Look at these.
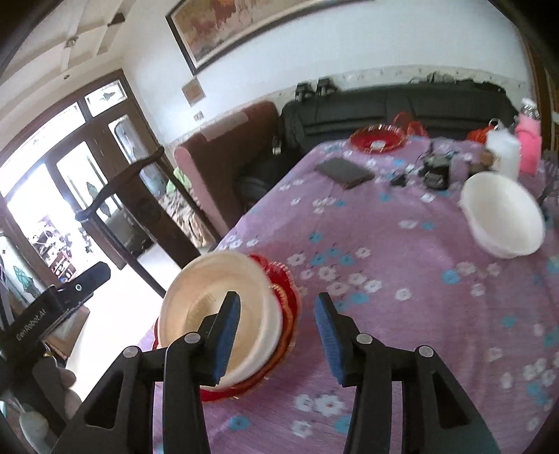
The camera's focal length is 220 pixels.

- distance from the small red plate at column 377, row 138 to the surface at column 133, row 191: 84.2cm
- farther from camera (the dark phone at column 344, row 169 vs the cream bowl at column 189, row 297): the dark phone
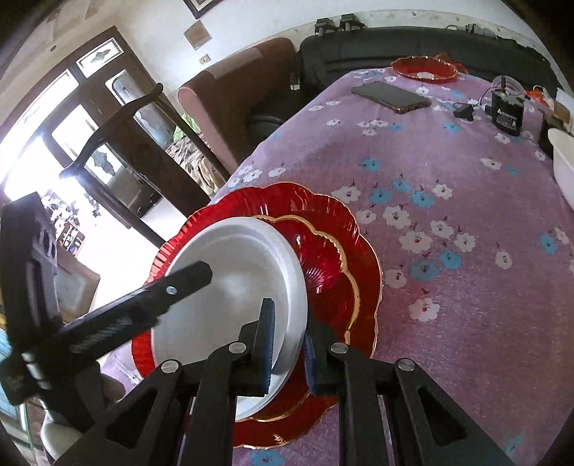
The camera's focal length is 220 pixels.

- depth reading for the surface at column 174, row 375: 6.0cm
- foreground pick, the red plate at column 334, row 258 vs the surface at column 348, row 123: the red plate at column 334, row 258
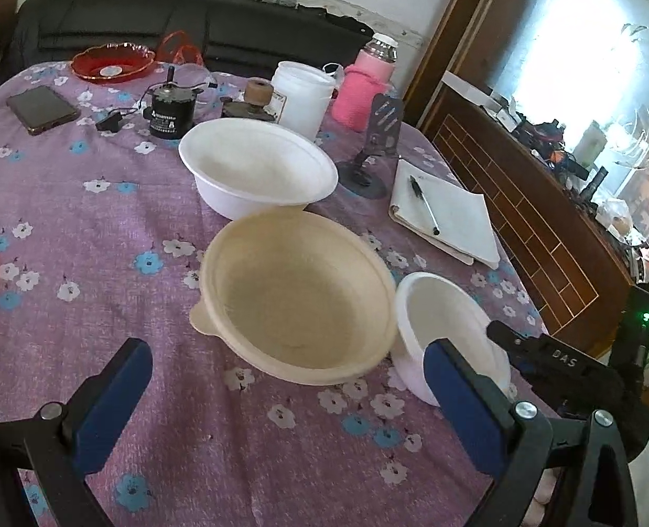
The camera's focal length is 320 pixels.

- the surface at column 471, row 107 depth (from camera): 112.8cm
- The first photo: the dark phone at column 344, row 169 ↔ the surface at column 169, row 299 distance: 44.4cm
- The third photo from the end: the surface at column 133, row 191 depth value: 64.3cm
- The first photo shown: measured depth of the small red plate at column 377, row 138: 53.6cm
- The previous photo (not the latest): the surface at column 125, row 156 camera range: 49.8cm
